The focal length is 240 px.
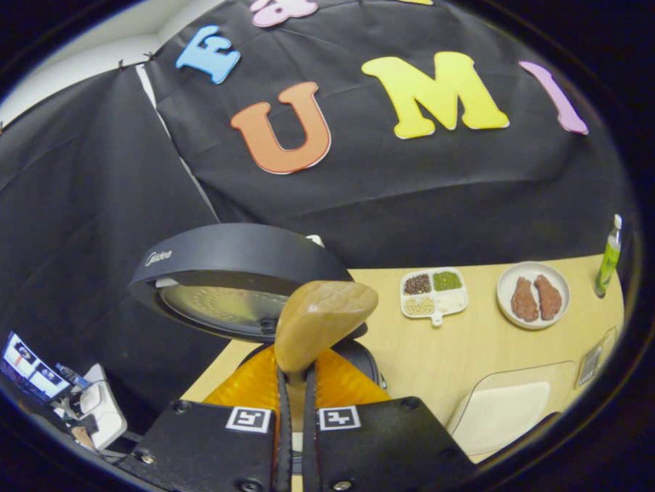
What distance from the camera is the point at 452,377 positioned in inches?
12.25

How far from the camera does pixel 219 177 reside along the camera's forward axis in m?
0.756

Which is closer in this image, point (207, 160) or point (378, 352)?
point (378, 352)

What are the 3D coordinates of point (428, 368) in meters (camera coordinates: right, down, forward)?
(0.203, 0.254, 0.349)

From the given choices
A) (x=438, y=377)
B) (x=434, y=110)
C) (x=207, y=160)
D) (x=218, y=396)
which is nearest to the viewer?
(x=218, y=396)

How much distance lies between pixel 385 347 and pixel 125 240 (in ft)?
3.423

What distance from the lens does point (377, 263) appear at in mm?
781

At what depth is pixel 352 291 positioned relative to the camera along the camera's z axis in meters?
0.091

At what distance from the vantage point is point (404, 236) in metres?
0.705

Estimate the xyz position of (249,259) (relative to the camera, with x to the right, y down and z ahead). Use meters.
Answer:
(-0.043, 0.009, 0.125)

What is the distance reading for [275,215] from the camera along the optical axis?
2.589 ft

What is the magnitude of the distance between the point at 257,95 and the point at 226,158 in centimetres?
28.7

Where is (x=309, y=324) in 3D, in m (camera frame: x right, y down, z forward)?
(-0.006, 0.034, 0.085)

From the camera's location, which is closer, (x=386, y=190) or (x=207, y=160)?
(x=386, y=190)

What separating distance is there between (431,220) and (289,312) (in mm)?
662

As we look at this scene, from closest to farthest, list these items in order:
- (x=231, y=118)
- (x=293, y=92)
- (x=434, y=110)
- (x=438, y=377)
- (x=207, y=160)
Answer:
1. (x=438, y=377)
2. (x=434, y=110)
3. (x=293, y=92)
4. (x=231, y=118)
5. (x=207, y=160)

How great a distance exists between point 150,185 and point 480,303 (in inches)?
42.79

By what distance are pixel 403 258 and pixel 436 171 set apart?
0.332 metres

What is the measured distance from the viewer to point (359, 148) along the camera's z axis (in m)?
0.606

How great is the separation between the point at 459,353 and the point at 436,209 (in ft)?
1.476

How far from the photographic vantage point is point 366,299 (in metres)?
0.088

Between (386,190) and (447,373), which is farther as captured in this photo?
(386,190)

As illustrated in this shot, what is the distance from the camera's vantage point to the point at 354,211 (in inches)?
27.95
